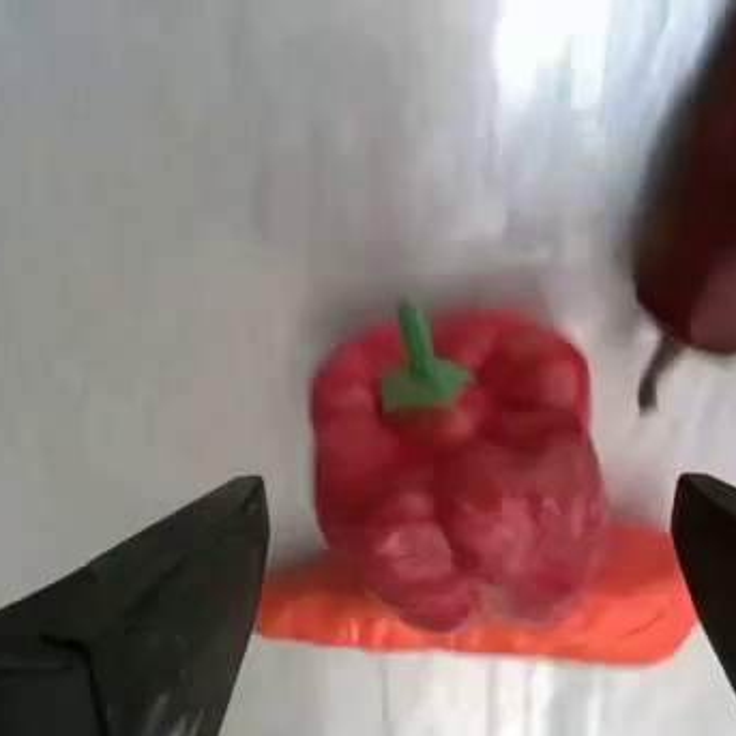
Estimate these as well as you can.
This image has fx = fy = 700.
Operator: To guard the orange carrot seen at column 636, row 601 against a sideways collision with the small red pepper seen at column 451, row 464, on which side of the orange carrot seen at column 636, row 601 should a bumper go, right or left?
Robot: left
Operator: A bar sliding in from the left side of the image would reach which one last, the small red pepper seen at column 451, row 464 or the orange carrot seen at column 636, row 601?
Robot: the orange carrot
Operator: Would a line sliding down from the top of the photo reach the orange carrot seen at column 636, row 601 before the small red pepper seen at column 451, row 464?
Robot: no
